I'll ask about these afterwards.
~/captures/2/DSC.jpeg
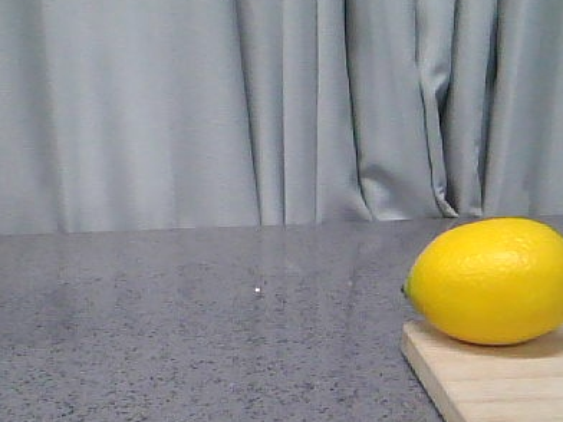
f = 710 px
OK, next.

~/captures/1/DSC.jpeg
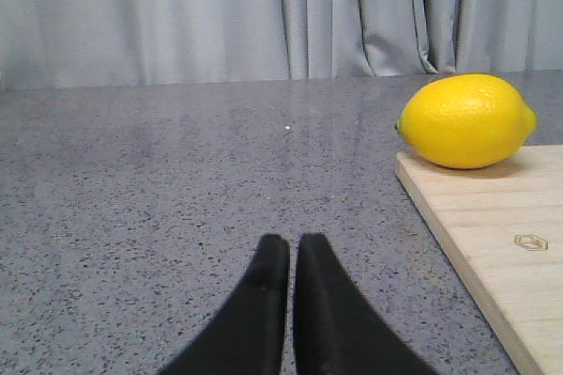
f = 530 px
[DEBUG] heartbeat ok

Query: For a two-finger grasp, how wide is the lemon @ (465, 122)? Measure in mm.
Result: 74 mm
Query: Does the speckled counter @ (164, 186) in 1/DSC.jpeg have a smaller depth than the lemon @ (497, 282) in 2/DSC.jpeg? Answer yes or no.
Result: No
